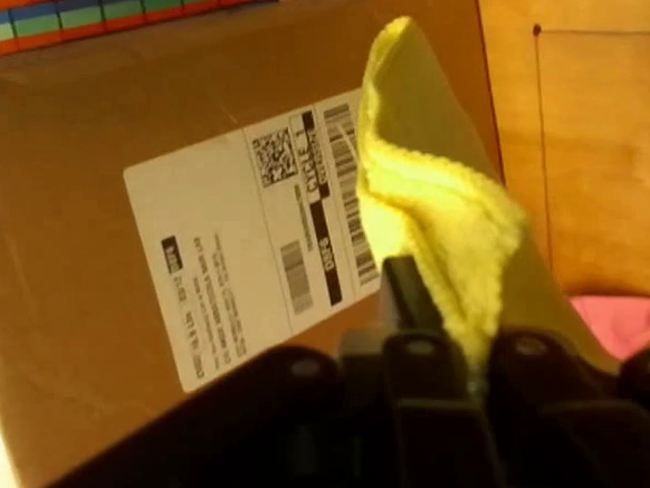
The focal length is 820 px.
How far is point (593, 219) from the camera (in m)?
0.442
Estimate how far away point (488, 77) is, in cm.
46.7
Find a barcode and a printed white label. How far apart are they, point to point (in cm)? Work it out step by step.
Barcode: at (337, 114), depth ≈ 39.5 cm
Printed white label: at (244, 201), depth ≈ 36.4 cm
Difference in the image plane ≈ 6.1 cm
Depth difference = 39.5 - 36.4 = 3.1 cm
Total distance = √(difference in the image plane² + depth difference²) = √(6.1² + 3.1²) = 6.8 cm
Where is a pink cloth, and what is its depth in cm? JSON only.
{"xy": [625, 318], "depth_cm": 43.3}
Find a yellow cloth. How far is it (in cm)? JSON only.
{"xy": [441, 214], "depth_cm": 15.8}
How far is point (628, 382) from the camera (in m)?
0.120
